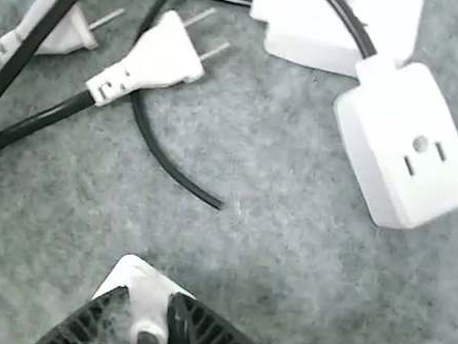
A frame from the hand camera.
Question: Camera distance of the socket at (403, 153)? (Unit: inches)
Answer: That's 6.1 inches.

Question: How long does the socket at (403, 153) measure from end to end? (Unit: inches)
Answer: close to 2.2 inches

